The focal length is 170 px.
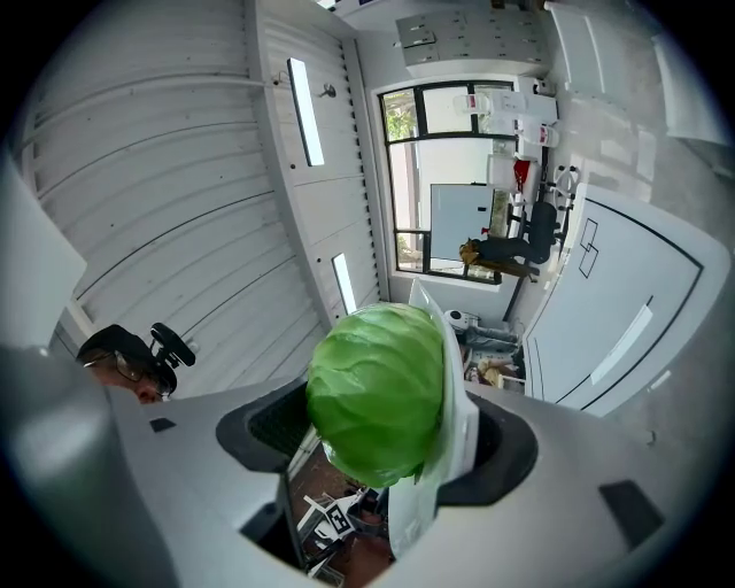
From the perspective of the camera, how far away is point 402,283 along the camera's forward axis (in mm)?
3865

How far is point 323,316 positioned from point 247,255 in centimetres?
126.5

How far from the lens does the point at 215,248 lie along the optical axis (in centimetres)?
112.3

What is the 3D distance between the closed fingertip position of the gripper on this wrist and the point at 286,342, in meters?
2.17

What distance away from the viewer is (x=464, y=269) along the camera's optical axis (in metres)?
3.32

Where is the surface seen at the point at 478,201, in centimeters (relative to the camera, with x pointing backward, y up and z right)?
(-200.5, 125.8, 151.3)

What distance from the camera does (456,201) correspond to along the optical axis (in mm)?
2155

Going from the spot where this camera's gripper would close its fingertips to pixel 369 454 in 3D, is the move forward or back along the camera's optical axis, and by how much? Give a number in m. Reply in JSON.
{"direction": "back", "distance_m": 0.041}

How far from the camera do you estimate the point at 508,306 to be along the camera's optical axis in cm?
284.1

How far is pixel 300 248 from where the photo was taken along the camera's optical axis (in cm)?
176.6

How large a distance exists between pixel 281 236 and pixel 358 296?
1910 millimetres

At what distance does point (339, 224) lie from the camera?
2455 mm

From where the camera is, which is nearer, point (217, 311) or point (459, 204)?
point (217, 311)

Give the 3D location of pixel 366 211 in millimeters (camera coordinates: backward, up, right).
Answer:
(-3054, 1500, -36)

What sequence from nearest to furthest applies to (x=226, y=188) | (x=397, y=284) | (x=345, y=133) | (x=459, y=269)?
(x=226, y=188) < (x=345, y=133) < (x=459, y=269) < (x=397, y=284)

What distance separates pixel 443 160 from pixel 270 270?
3.13 metres

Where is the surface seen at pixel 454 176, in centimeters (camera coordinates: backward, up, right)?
(-246.7, 198.9, 145.9)

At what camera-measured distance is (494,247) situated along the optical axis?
1.57 m

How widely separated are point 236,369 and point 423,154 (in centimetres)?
403.3

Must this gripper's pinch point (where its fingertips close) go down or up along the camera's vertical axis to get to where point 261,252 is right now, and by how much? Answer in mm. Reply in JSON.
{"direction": "up", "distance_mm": 447}

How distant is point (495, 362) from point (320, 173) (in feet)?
10.89

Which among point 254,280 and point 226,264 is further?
point 254,280

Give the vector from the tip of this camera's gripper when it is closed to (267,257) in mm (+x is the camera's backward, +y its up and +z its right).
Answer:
(-1473, 401, -1015)

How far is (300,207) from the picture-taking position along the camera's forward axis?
1.79 metres

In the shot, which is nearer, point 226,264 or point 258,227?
point 226,264

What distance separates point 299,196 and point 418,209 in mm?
2298

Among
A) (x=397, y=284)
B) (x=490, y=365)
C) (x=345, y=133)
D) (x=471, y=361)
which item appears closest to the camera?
(x=490, y=365)
